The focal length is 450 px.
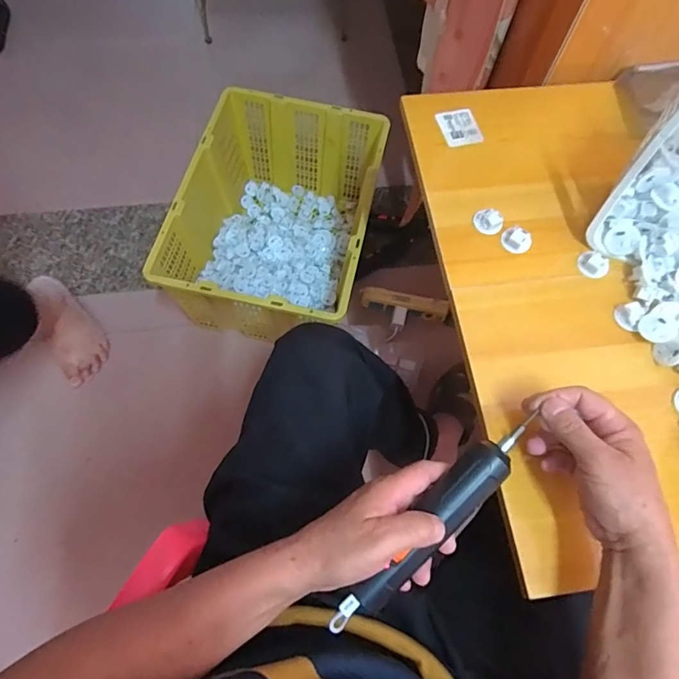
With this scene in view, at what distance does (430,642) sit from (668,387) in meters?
0.343

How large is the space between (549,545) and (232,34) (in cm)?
156.9

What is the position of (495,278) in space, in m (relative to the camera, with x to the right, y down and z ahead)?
(0.174, -0.068, 0.509)

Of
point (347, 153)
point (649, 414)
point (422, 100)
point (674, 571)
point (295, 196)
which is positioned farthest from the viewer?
point (295, 196)

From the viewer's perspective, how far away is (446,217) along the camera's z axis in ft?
1.742

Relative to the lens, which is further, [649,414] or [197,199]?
[197,199]

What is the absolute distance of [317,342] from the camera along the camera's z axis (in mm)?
545

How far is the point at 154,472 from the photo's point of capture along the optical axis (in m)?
0.919

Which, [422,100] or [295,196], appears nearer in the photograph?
[422,100]

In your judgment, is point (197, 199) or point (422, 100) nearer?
point (422, 100)

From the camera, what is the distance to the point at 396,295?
0.981 m

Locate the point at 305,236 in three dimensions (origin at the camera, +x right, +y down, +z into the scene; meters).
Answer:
(-0.077, -0.232, 1.024)

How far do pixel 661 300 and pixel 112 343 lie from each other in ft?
3.163

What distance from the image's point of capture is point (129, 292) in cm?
101.3

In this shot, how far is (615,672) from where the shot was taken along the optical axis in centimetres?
31.1

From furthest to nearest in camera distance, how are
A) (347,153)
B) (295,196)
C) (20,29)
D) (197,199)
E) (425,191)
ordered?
(20,29), (295,196), (347,153), (197,199), (425,191)

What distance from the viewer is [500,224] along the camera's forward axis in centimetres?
52.1

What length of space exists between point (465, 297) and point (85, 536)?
0.832m

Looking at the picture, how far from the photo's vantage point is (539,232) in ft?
1.741

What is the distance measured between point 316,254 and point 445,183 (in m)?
0.483

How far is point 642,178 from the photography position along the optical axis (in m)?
0.485

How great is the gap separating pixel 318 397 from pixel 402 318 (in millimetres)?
510

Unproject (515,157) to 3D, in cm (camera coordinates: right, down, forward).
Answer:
(22.0, -22.8, 56.9)
